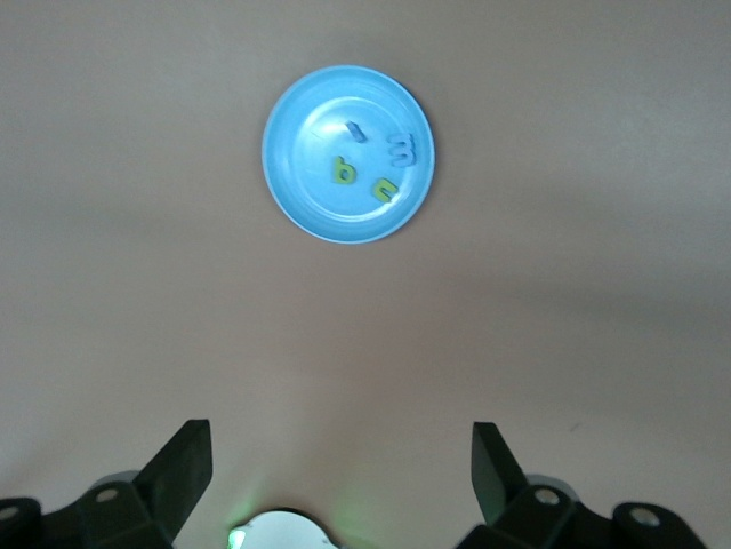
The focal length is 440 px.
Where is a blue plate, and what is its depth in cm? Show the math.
Position in the image: (348, 142)
Edge pixels: (348, 65), (348, 243)
Size in the image = 243 − 65 = 178 px
True size ≈ 19.9 cm
Distance = focal length × true size / size in the image = 440 × 19.9 / 178 = 49.2 cm
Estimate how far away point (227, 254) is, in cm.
58.8
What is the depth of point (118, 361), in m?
0.658
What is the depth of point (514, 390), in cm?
60.7
